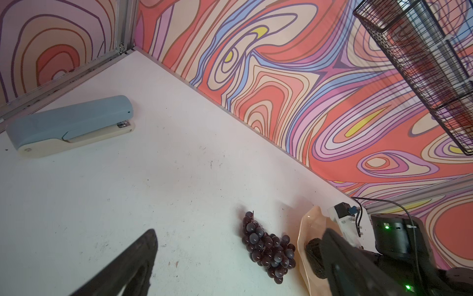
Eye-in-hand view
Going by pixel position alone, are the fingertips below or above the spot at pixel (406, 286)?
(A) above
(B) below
(A) above
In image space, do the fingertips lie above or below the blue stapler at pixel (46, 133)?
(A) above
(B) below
(B) below
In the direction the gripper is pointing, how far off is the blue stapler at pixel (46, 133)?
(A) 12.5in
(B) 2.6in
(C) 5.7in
(C) 5.7in
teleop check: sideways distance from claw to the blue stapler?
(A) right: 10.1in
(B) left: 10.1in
(B) left: 10.1in
